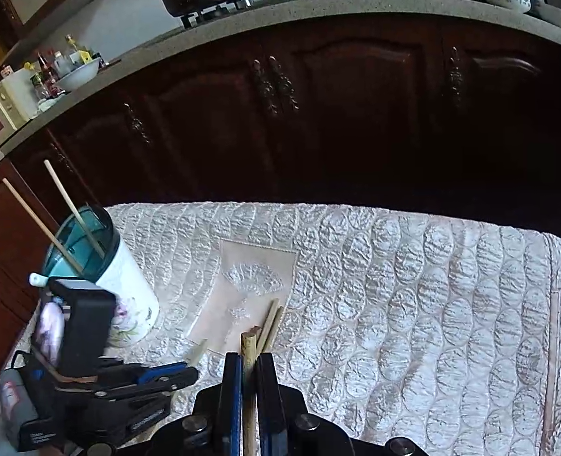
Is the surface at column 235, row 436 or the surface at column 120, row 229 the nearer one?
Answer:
Between the surface at column 120, row 229 and the surface at column 235, row 436, the nearer to the camera turns out to be the surface at column 235, row 436.
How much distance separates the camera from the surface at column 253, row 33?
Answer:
From the lens, the surface at column 253, row 33 is about 589 millimeters away.
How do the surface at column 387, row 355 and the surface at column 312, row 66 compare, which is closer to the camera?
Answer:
Between the surface at column 312, row 66 and the surface at column 387, row 355, the nearer to the camera turns out to be the surface at column 387, row 355.
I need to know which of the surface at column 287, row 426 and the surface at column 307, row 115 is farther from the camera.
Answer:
Comparing the surface at column 287, row 426 with the surface at column 307, row 115, the object at greater depth is the surface at column 307, row 115.
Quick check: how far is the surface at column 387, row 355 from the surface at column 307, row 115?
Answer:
Straight-line distance, the surface at column 387, row 355 to the surface at column 307, row 115: 605 millimeters.
